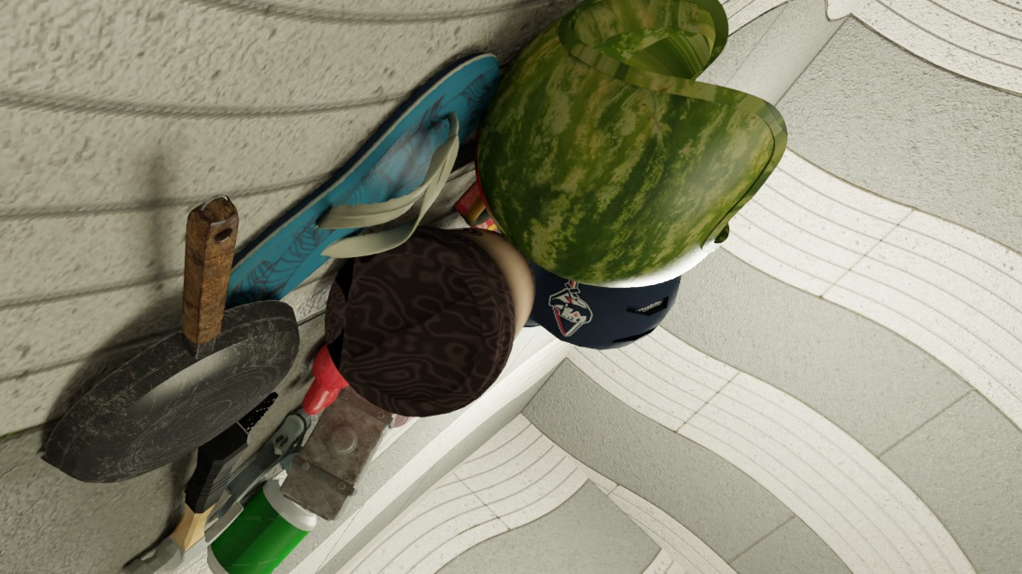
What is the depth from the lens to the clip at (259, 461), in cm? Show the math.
Opposite edges: (309, 415), (214, 519)
Physical size parallel to the image plane ~ 17.0 cm
Size in pixels = sqrt((309 - 214)**2 + (519 - 415)**2) = 141 px
Focal length ~ 860 px
Distance from the camera = focal length * physical size / size in pixels = 860 * 17.0 / 141 = 103.7 cm
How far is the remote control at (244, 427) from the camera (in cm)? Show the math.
Opposite edges: (198, 457), (278, 396)
Physical size parallel to the image plane ~ 10.4 cm
Size in pixels = sqrt((278 - 198)**2 + (457 - 396)**2) = 101 px
Distance from the camera = focal length * physical size / size in pixels = 860 * 10.4 / 101 = 88.6 cm
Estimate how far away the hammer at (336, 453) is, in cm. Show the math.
Opposite edges: (368, 402), (303, 507)
Physical size parallel to the image plane ~ 16.4 cm
Size in pixels = sqrt((368 - 303)**2 + (507 - 402)**2) = 123 px
Distance from the camera = focal length * physical size / size in pixels = 860 * 16.4 / 123 = 114.7 cm
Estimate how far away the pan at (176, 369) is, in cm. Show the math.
Opposite edges: (235, 208), (66, 474)
Physical size parallel to the image plane ~ 21.2 cm
Size in pixels = sqrt((235 - 66)**2 + (474 - 208)**2) = 315 px
Distance from the camera = focal length * physical size / size in pixels = 860 * 21.2 / 315 = 57.9 cm
